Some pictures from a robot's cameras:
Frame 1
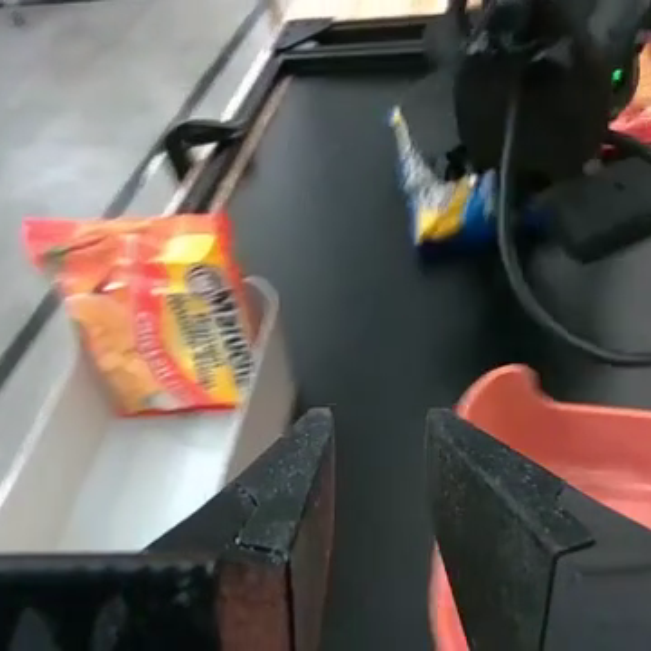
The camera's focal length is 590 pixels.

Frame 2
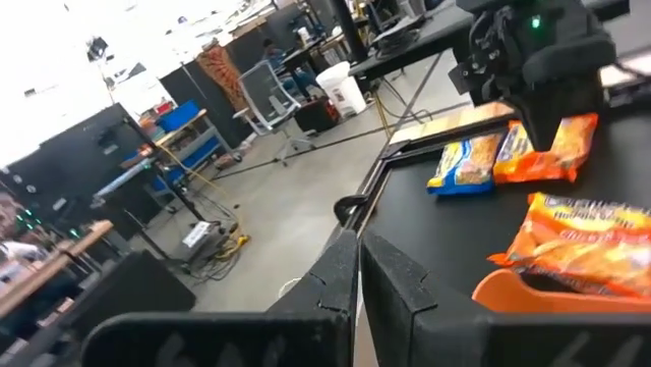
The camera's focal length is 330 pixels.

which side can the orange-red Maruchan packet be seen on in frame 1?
Left
